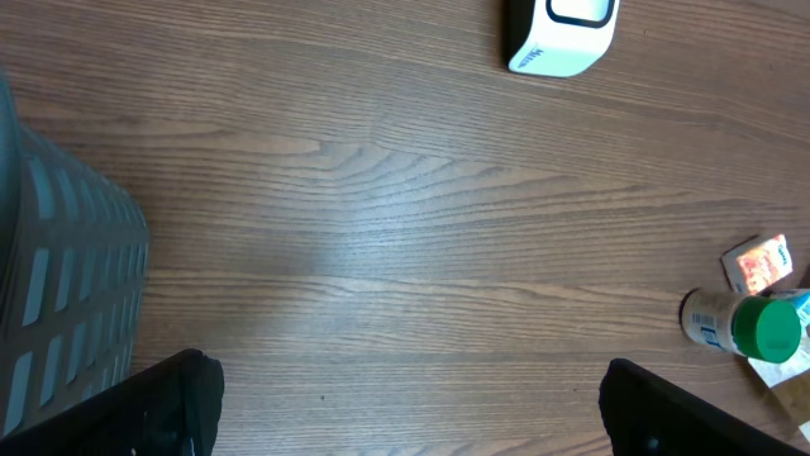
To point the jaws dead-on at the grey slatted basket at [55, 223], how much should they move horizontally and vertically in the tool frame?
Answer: 132 mm to the left, 6 mm up
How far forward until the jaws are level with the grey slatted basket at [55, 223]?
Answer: 68 mm
